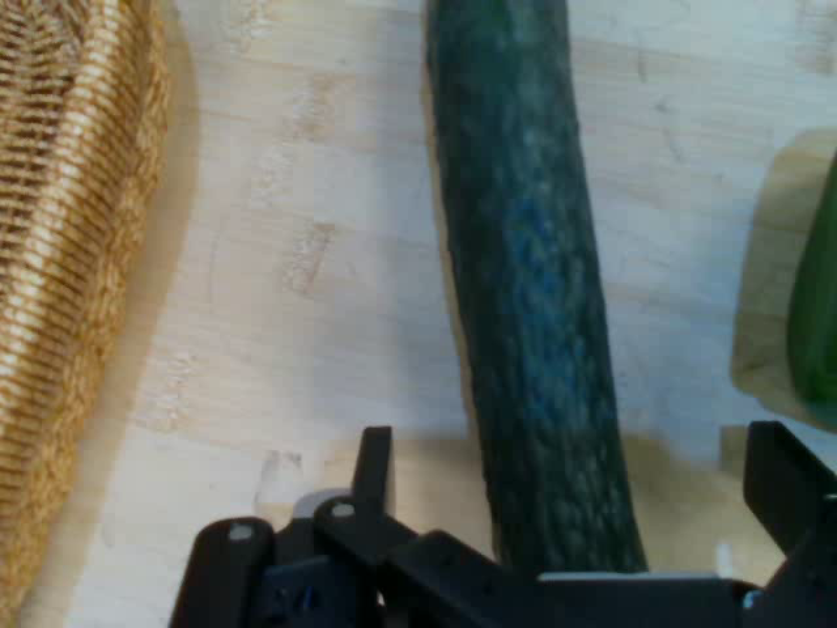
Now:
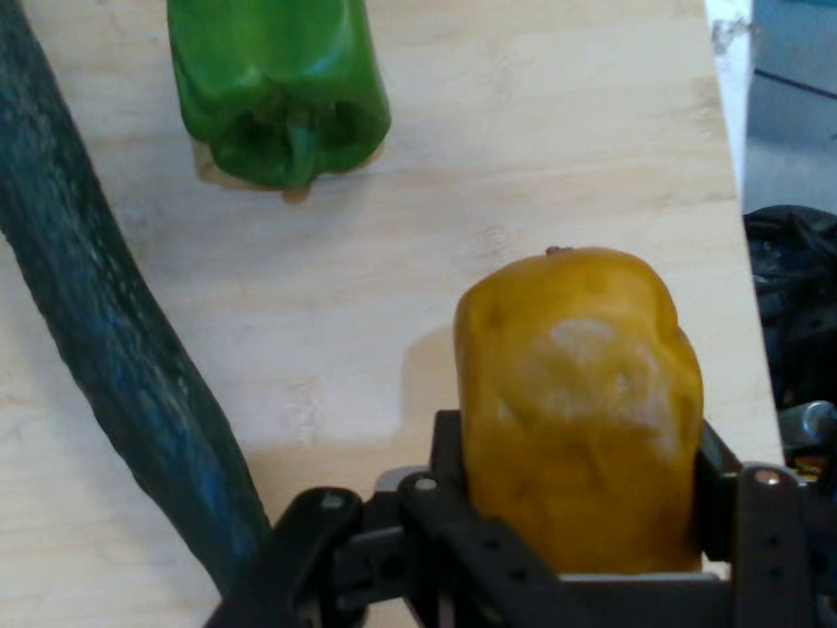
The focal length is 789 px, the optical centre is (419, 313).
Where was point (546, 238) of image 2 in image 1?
out of view
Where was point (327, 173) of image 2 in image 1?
out of view
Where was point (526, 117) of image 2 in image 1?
out of view
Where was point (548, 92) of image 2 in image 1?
out of view
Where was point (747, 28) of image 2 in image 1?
out of view
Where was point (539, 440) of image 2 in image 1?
out of view
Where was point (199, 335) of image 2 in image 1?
hidden
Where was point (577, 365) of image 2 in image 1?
out of view
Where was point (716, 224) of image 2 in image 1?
out of view
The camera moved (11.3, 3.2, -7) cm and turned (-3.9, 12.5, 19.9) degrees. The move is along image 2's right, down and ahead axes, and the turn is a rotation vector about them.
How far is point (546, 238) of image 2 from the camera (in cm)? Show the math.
Same point in image 1: out of view, so can't triangulate
Estimated depth ≈ 28.3 cm
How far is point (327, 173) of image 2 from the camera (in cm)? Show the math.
Same point in image 1: out of view, so can't triangulate
Estimated depth ≈ 28.6 cm
